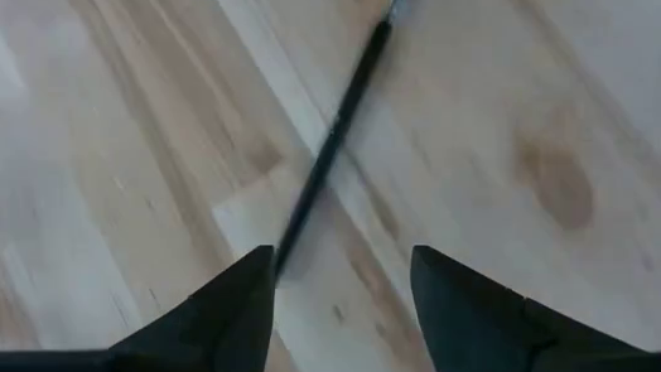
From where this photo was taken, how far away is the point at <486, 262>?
about 5.5 in
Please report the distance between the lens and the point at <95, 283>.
about 6.1 in
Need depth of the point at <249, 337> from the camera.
about 2.9 in
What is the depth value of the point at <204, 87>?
about 6.2 in
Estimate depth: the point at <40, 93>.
about 6.6 in
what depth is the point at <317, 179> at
about 5.9 in
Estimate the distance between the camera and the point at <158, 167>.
about 6.2 in
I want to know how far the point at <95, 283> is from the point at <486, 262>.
about 5.7 in
